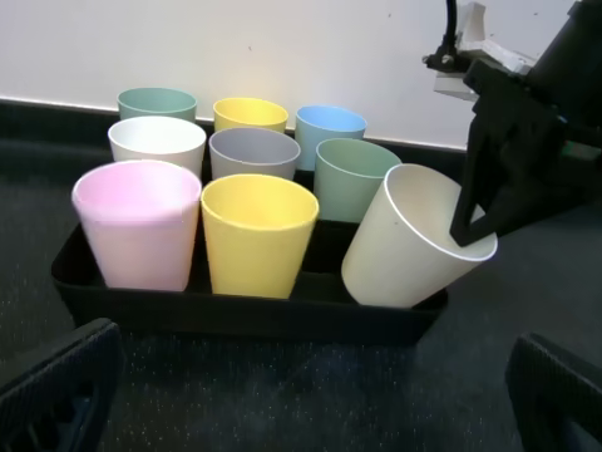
Out of the yellow cup at (x=258, y=207) and the white cup at (x=406, y=259), the one further from the camera is the yellow cup.
The yellow cup at (x=258, y=207) has a width of 6.4 cm.
From the lens, the pink cup at (x=133, y=196) is about 27.9 cm away.
The range from the camera to the tray is 26.9 cm.
